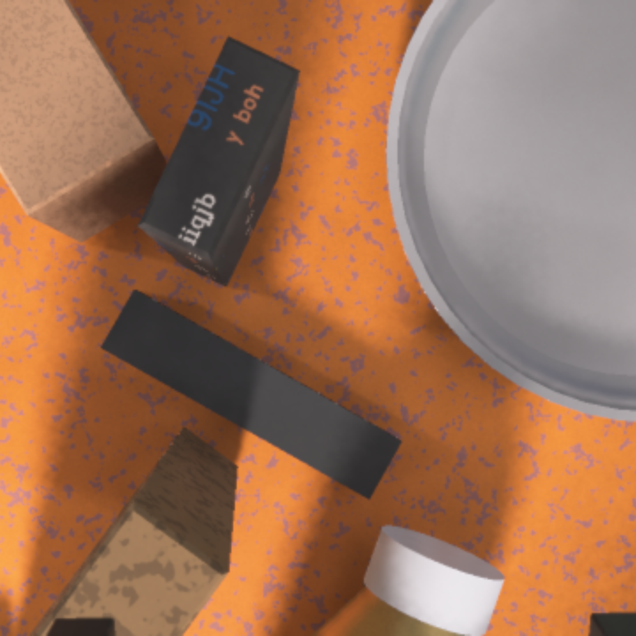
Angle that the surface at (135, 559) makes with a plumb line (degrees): 90
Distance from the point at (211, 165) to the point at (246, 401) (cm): 9
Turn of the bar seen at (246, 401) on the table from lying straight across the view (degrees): 30
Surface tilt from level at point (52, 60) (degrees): 0
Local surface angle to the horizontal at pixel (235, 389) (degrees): 0
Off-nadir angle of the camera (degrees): 5
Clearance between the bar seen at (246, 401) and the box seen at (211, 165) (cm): 1
